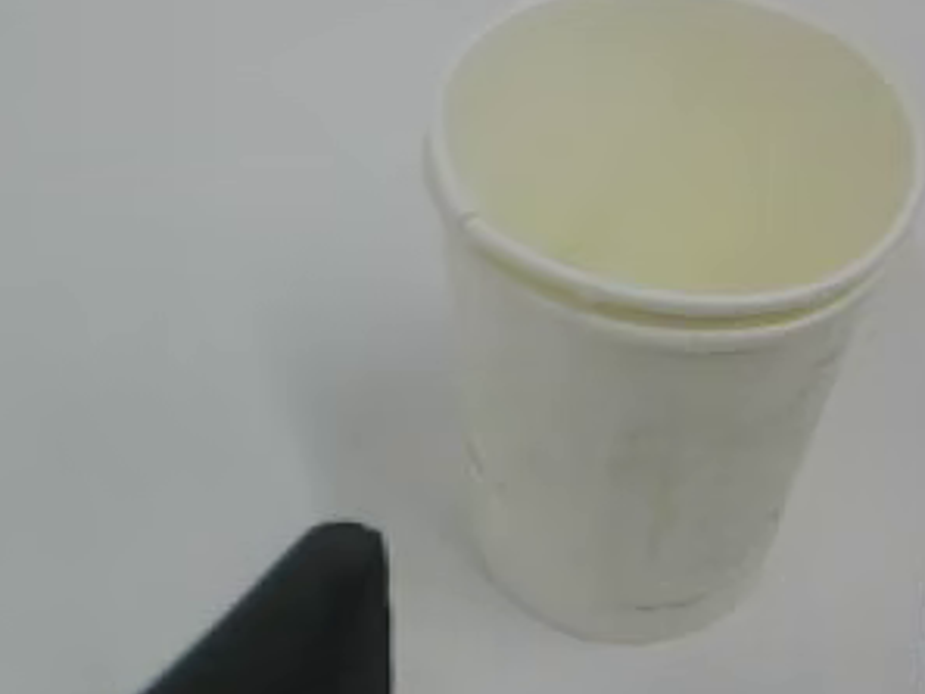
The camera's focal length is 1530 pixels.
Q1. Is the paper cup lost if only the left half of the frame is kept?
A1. yes

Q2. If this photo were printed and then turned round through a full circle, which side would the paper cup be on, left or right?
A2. right

